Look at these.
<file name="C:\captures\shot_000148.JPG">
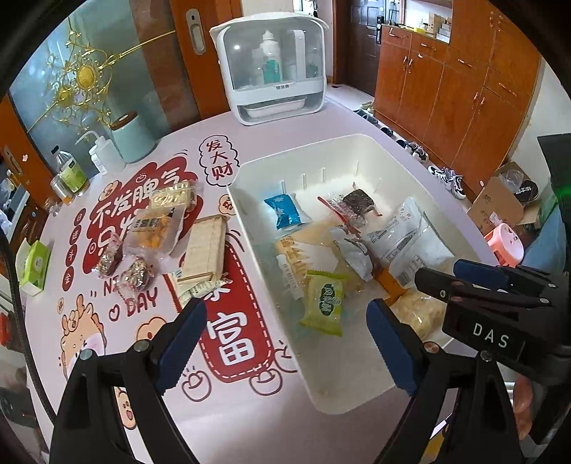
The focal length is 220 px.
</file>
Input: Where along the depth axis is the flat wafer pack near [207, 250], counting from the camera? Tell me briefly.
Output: Depth: 0.292 metres.
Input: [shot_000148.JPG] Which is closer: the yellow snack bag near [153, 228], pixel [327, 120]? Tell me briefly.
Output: The yellow snack bag near [153, 228] is in front.
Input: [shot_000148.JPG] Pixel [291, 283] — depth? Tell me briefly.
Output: About 0.252 metres.
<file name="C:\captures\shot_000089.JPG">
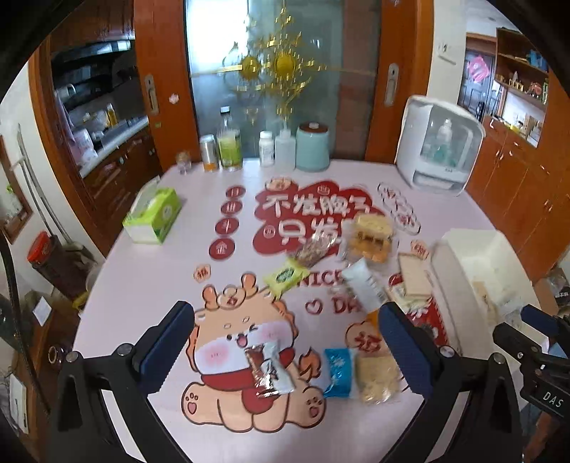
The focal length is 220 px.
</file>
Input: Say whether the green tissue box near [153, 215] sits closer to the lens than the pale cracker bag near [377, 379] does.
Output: No
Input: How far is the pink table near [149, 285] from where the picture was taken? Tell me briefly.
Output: Looks like 0.367 metres.
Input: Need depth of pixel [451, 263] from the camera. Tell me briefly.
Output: It's 0.318 metres away.
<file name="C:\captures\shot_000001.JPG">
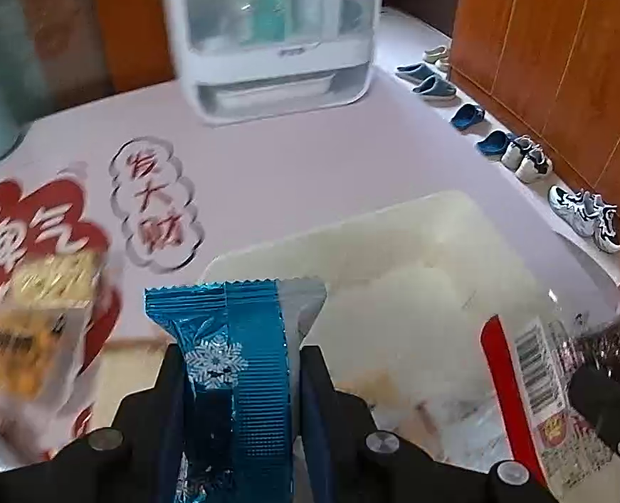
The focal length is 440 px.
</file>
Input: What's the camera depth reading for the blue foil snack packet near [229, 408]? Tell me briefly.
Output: Somewhere near 0.101 metres.
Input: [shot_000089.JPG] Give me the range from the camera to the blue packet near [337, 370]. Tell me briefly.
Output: 0.252 metres or so.
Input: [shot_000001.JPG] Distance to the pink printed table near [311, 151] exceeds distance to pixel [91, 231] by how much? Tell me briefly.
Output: Just about 0.099 metres.
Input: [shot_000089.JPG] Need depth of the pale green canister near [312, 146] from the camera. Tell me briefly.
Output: 0.584 metres from the camera.
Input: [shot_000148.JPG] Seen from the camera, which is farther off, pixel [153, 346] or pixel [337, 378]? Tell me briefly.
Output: Pixel [337, 378], it's more distant.
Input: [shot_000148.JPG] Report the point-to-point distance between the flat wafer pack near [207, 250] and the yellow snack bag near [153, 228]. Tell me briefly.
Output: Close to 0.102 metres.
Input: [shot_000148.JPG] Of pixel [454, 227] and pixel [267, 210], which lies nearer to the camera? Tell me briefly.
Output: Pretty sure it's pixel [454, 227].
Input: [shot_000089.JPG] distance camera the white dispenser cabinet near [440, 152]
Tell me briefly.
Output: I'd say 0.508 metres.
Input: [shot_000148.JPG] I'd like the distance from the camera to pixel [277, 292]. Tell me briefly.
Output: Its depth is about 0.266 metres.
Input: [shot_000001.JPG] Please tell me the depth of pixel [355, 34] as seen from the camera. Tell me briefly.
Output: The depth is 0.490 metres.
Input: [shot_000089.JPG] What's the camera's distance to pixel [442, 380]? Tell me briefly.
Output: The camera is 0.049 metres from pixel [442, 380].
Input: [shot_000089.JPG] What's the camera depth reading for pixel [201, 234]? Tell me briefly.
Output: I'd say 0.462 metres.
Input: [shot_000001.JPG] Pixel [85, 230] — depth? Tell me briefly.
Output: Depth: 0.411 metres.
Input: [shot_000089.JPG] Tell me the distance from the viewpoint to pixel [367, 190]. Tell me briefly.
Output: About 0.579 metres from the camera.
